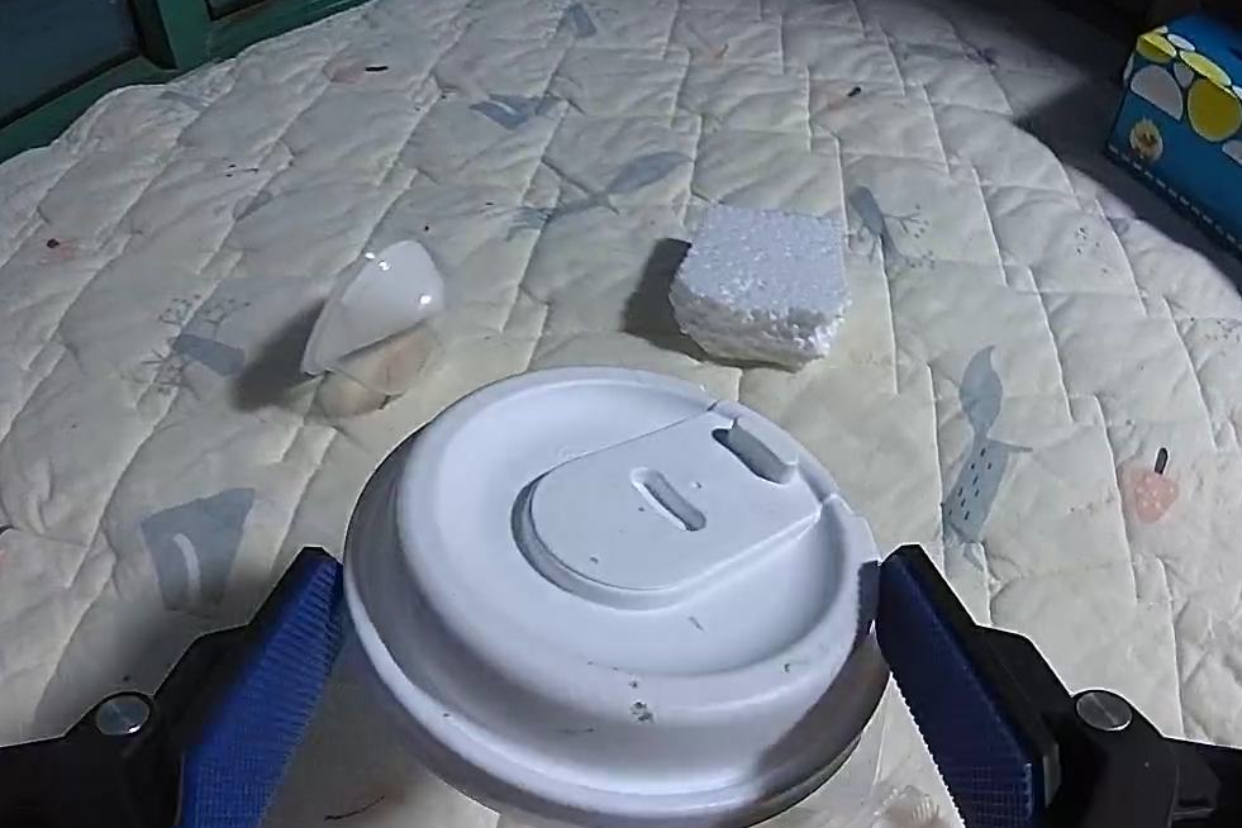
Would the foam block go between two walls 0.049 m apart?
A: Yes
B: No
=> B: No
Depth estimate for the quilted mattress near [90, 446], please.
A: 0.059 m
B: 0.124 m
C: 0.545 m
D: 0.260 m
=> D: 0.260 m
